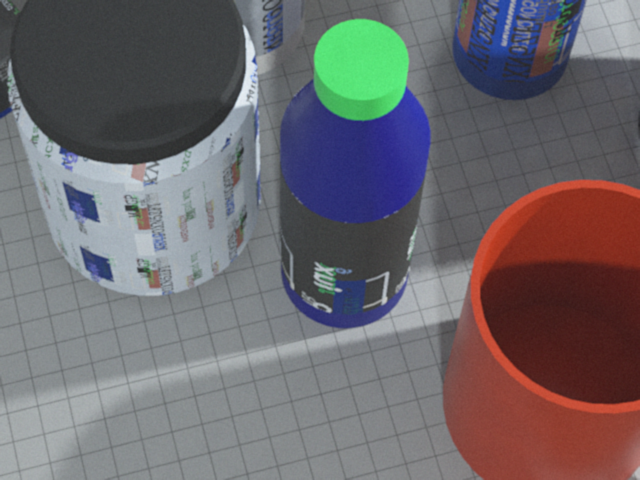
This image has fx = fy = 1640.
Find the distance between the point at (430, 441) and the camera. 63.9 centimeters
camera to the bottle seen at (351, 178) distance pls 54.9 centimeters
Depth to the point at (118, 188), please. 57.1 centimeters
